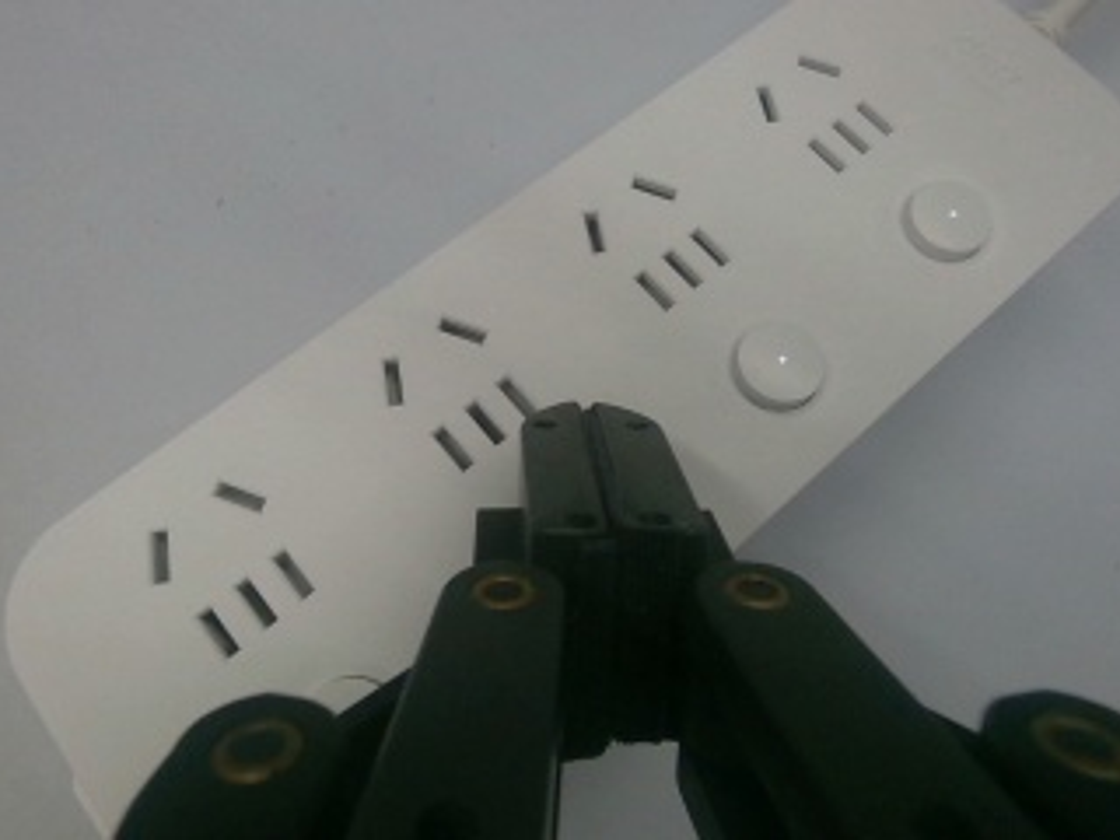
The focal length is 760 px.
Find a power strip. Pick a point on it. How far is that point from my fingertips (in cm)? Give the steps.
Where the fingertips would meet: pixel (563, 464), depth ≈ 11.2 cm
Power strip: pixel (729, 281), depth ≈ 12.5 cm
Forward = object depth − fingertip depth = 12.5 − 11.2 = 1.3 cm
Right of the fingertips ≈ 2.8 cm
Down from the fingertips ≈ -2.9 cm
Total distance = √(forward² + right² + down²) = √(1.3² + 2.8² + (-2.9)²) = 4.2 cm
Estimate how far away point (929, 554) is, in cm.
14.4
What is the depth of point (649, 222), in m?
0.127
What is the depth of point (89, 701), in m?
0.103
